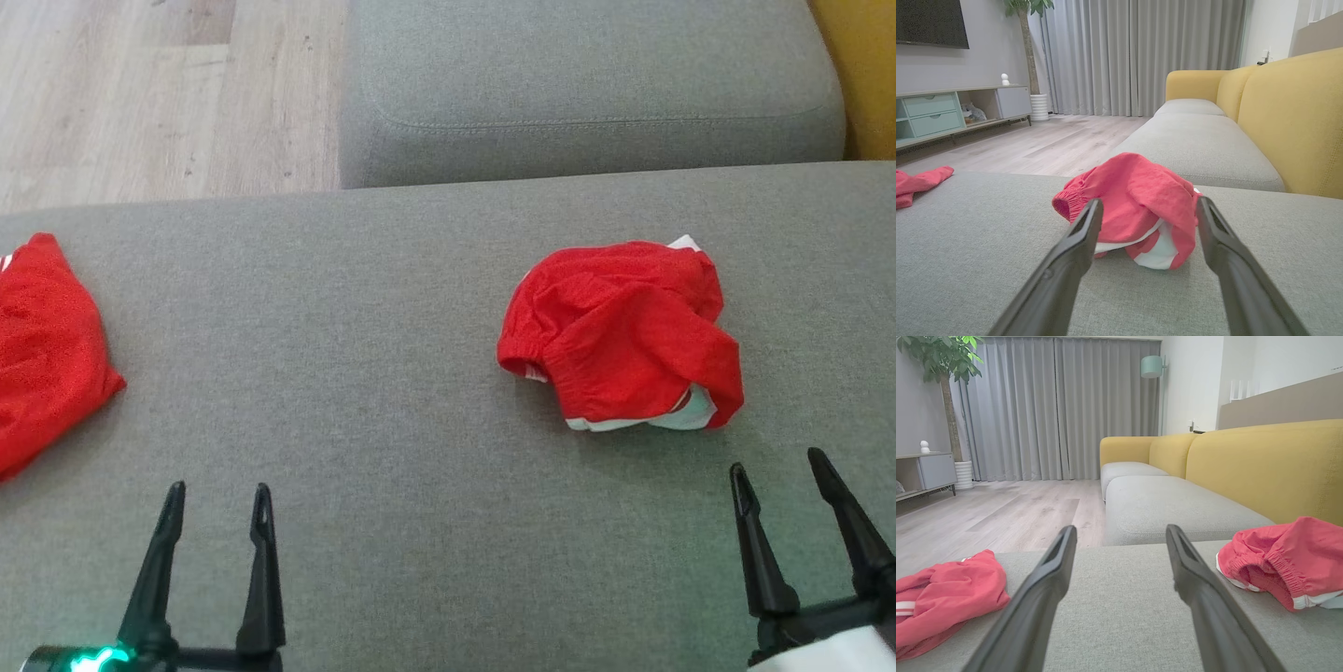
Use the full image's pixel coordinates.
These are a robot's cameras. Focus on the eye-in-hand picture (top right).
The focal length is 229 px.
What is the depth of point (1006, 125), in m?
2.965
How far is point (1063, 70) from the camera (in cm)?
360.6
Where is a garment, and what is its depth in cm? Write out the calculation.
Position in the image: (1131, 196)
Endpoints: (1119, 249), (1137, 154)
Span in pixels = √((1137 - 1119)² + (249 - 154)²) = 97 px
Real span ≈ 10.0 cm
Distance from the camera = focal length · real span / span in pixels = 229 · 10.0 / 97 = 23.6 cm
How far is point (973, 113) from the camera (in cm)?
230.4
